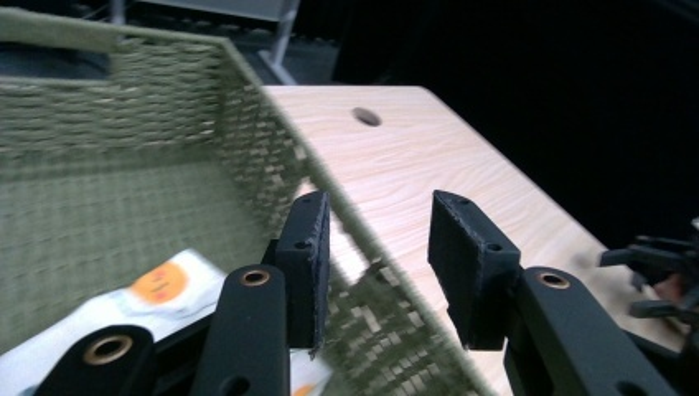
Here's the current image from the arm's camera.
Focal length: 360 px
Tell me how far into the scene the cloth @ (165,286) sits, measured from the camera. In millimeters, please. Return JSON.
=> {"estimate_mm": 255}
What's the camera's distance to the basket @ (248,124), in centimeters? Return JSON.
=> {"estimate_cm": 30.1}
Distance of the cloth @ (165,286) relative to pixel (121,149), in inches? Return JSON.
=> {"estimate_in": 5.8}
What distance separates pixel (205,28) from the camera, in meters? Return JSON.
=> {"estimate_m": 1.914}
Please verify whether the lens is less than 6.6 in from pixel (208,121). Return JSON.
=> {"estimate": false}
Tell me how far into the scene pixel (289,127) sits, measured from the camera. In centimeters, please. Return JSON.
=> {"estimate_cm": 25.2}
